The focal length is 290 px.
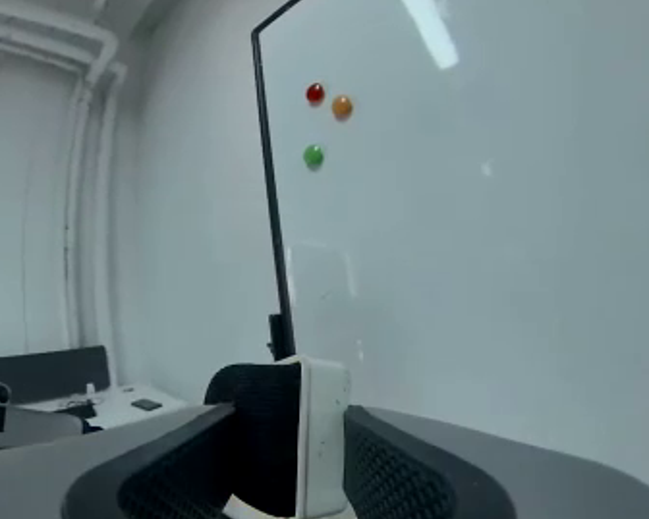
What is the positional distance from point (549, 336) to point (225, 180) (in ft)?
3.691

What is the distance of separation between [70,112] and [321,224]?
78.99 inches

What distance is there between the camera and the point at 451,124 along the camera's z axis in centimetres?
29.8

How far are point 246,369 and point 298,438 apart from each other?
3.2cm

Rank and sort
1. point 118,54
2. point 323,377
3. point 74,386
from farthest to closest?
1. point 118,54
2. point 74,386
3. point 323,377

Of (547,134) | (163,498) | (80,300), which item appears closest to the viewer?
(163,498)

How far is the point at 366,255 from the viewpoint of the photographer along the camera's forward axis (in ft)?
1.189

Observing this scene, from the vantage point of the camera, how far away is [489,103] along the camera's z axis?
0.272 metres

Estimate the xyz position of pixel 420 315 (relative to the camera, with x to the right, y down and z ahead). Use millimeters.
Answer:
(109, 63, 321)

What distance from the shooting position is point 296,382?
0.100 metres

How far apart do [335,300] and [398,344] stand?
0.102 metres

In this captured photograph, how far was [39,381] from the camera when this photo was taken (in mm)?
956

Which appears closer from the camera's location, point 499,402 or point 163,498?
point 163,498

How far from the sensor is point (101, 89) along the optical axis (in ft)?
4.889

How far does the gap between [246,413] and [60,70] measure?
7.904 ft

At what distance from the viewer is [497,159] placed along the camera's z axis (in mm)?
272

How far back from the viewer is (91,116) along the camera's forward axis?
4.737 feet

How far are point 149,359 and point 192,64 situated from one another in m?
1.728

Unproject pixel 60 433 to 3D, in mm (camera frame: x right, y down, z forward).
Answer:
(-175, 118, 132)

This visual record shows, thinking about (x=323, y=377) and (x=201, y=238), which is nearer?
(x=323, y=377)

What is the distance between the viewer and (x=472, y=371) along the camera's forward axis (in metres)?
0.285

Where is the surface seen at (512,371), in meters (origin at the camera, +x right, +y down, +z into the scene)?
(0.193, 0.112, 0.261)

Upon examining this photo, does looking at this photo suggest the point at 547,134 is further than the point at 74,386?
No
